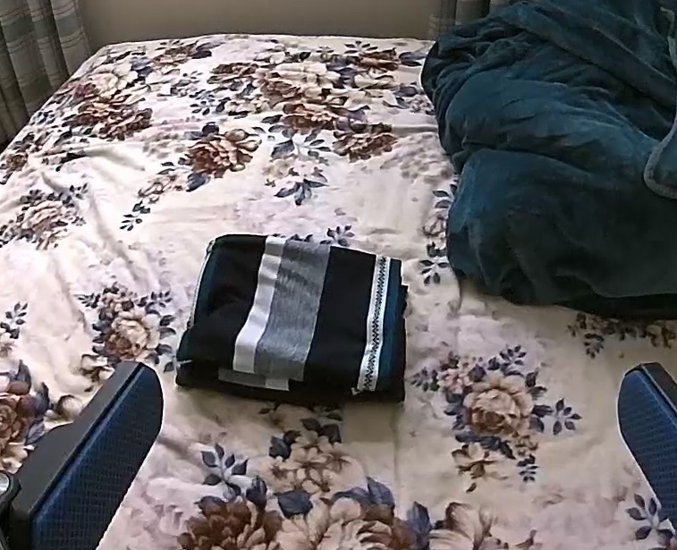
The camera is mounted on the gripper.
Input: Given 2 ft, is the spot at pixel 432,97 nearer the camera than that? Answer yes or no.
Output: no
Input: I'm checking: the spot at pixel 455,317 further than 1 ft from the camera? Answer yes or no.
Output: yes
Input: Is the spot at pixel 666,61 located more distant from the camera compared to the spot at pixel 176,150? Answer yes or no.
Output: no
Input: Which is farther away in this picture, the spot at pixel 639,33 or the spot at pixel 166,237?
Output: the spot at pixel 166,237
